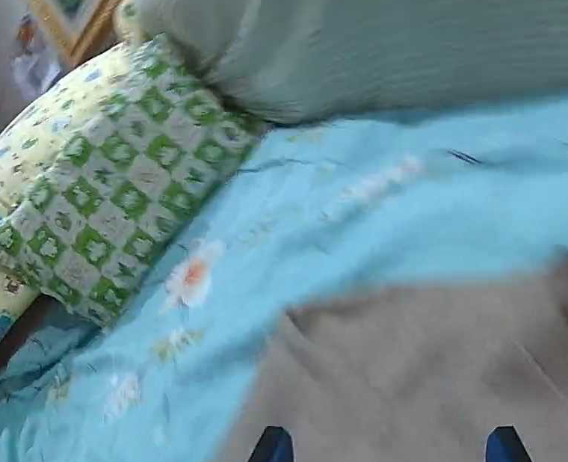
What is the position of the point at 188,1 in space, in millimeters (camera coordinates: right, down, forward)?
(-138, -304, 549)

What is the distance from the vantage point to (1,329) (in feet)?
1.759

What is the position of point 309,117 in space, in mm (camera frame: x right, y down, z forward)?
(27, -140, 559)

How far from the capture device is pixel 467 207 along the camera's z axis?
0.332m

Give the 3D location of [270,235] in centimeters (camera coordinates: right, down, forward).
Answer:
(-1.4, 0.5, 47.6)

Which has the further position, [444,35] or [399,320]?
[444,35]

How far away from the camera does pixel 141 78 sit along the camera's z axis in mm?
620

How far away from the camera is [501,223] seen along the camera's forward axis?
0.987ft

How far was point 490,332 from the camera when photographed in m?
0.231

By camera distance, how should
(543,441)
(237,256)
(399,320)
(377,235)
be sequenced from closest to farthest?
(543,441)
(399,320)
(377,235)
(237,256)

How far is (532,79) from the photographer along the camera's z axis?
349mm

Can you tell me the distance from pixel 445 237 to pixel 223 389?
0.731 ft

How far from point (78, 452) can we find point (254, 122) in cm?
47.0

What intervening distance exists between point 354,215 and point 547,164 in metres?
0.172

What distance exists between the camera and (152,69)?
0.622 meters

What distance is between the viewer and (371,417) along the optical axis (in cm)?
24.5

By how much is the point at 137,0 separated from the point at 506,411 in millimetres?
721

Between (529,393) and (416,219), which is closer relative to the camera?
(529,393)

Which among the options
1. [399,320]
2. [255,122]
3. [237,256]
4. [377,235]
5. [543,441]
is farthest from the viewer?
[255,122]

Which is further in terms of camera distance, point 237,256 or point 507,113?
point 237,256

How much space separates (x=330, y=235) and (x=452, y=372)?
0.198 m

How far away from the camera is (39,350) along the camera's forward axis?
0.580m

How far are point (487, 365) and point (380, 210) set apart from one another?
19.6 cm
